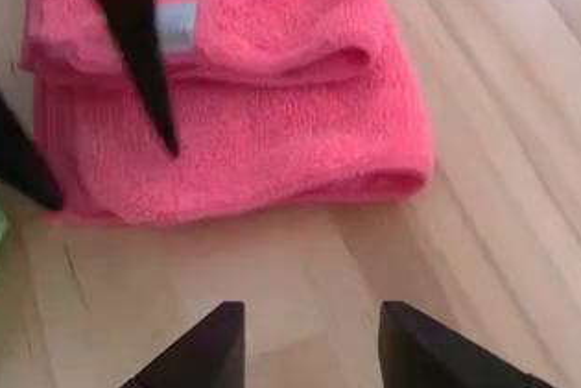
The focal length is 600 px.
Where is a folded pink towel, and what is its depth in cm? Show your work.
Position in the image: (231, 61)
Edges: (29, 71), (395, 31)
Size in the image = √((395 - 29)² + (71 - 31)²) = 368 px
Actual size ≈ 14.6 cm
Distance = focal length × actual size / size in the image = 600 × 14.6 / 368 = 23.8 cm
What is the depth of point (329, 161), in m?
0.21
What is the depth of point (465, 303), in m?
0.21
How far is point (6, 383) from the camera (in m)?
0.20
